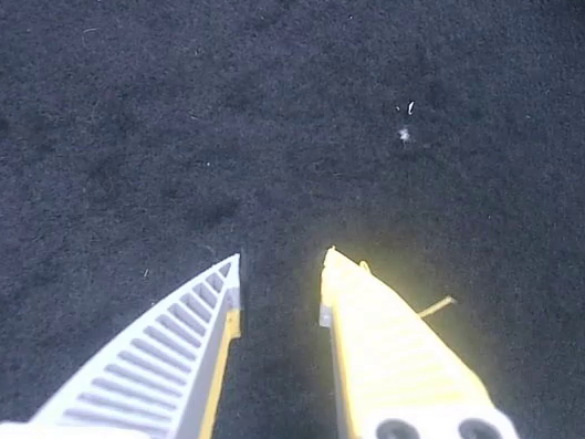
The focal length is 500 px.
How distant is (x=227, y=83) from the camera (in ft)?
0.687

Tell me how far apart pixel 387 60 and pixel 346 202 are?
0.076 m

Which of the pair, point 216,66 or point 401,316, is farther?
point 216,66

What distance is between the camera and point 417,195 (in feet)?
0.732

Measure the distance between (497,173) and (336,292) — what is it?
0.151 meters

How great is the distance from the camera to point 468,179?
0.765ft

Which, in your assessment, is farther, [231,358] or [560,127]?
[560,127]

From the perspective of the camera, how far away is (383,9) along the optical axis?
0.243 m

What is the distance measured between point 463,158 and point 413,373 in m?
0.163

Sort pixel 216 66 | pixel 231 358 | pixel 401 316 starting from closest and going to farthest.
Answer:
pixel 401 316
pixel 231 358
pixel 216 66

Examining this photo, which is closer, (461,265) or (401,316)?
(401,316)

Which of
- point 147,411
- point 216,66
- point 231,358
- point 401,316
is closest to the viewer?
point 147,411

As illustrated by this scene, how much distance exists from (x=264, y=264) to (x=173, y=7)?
0.379 feet

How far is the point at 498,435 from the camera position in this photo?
77 millimetres

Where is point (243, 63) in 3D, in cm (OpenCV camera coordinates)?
(-2.1, -6.7, 21.4)

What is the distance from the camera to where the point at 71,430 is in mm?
72

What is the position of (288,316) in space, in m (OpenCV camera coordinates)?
(-0.002, 0.037, 0.194)

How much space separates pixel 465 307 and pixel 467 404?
139 mm

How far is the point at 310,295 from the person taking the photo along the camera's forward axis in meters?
0.198

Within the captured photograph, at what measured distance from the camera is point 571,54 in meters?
0.274

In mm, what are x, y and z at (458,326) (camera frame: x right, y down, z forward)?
(70, 45, 214)

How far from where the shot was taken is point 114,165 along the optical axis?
0.189 metres
